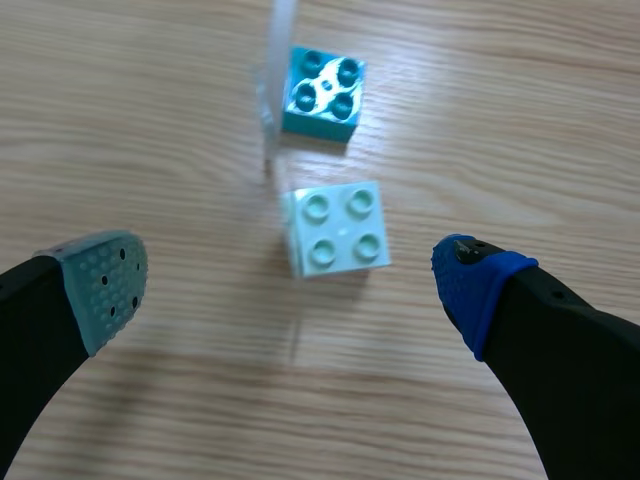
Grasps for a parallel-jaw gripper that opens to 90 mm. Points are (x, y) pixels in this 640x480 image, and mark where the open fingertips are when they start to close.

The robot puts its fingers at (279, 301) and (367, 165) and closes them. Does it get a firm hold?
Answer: Yes

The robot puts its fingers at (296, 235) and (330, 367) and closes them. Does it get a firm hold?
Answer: No

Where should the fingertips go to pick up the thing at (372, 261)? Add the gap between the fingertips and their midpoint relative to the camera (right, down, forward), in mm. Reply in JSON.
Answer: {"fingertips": [[267, 247], [394, 229]], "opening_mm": 57, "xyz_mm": [3, 0, 173]}

